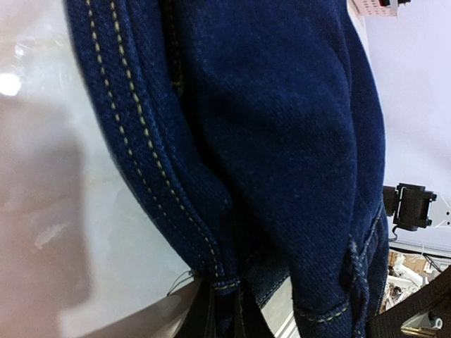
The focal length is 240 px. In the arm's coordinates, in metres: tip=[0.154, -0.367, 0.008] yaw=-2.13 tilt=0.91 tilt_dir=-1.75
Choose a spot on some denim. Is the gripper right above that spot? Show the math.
Denim: at (237, 107)
Going straight down, the gripper lands at: (212, 283)
Error right in the image ≈ -0.009 m (measured in the arm's xy plane; from this camera angle, the point appears right of the landing spot)
Error up in the image ≈ 0.072 m
Image right, in the arm's axes = (cos(yaw), sin(yaw)) = (cos(-2.13), sin(-2.13)) = (-0.531, -0.848)
Image up, in the arm's axes = (-sin(yaw), cos(yaw)) = (0.848, -0.531)
Move = error right × image right + error up × image up = -0.009 × (-0.531, -0.848) + 0.072 × (0.848, -0.531) = (0.066, -0.031) m
Goal = tip + move = (0.154, -0.367) + (0.066, -0.031) = (0.220, -0.398) m
Distance to move = √(0.066² + (-0.031)²) = 0.073 m
Lined up (within 0.02 m)? 0.073 ≥ 0.02, so no
